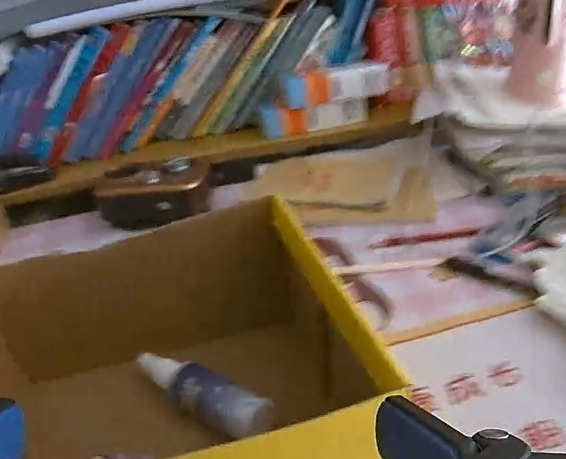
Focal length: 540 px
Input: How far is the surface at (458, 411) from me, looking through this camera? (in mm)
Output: 341
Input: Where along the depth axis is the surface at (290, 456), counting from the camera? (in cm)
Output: 21.5
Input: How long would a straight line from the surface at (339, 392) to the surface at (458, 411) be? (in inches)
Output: 3.5
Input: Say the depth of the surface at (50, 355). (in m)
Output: 0.392
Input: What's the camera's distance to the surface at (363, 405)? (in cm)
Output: 21.5
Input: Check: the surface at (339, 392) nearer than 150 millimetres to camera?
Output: no
